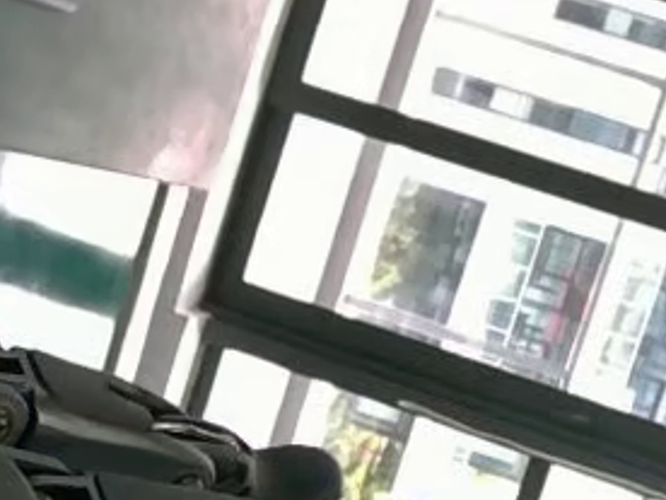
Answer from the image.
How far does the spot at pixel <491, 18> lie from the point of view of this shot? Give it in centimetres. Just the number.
230.7
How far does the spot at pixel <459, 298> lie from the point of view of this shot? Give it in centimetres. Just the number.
231.0
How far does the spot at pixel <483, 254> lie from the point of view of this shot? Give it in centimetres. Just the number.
229.5
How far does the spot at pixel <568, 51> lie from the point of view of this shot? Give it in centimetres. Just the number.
225.1
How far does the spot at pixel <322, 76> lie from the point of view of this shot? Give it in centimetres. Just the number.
243.2
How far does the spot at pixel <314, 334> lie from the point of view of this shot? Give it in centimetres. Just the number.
241.3
